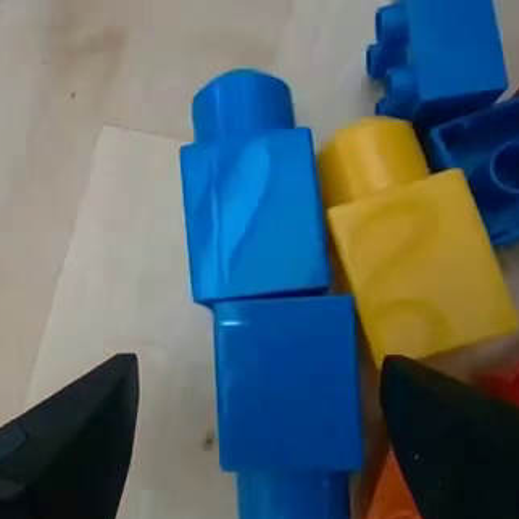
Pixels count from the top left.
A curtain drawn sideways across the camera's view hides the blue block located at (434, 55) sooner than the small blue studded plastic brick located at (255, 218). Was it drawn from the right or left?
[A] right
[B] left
[A] right
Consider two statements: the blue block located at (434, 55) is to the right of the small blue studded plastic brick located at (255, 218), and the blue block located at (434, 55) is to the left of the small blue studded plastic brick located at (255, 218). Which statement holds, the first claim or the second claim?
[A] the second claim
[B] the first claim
[B] the first claim
